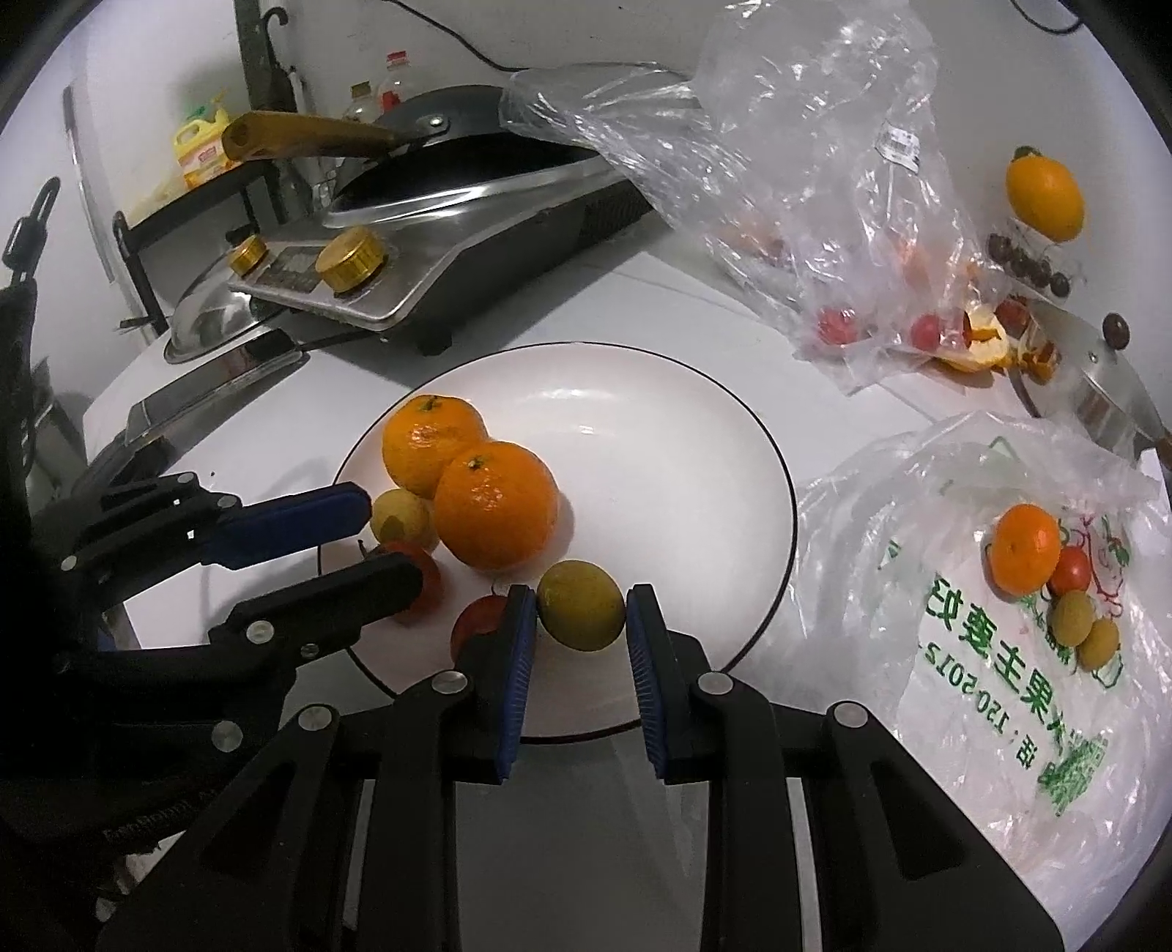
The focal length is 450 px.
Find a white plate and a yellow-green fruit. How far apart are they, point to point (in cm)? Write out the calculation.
White plate: pixel (659, 439), depth ≈ 19.5 cm
Yellow-green fruit: pixel (581, 603), depth ≈ 11.5 cm
Gap across the image ≈ 6.1 cm
Depth gap = 19.5 - 11.5 = 8.0 cm
Straight-line distance = sqrt(gap across the image^2 + depth gap^2) = sqrt(6.1^2 + 8.0^2) = 10.1 cm
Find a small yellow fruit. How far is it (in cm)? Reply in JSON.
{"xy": [399, 516], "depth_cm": 15.8}
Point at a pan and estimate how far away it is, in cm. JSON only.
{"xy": [458, 157], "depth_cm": 30.7}
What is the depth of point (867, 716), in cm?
6.2
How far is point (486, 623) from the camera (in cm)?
12.4
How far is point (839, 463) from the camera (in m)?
0.194
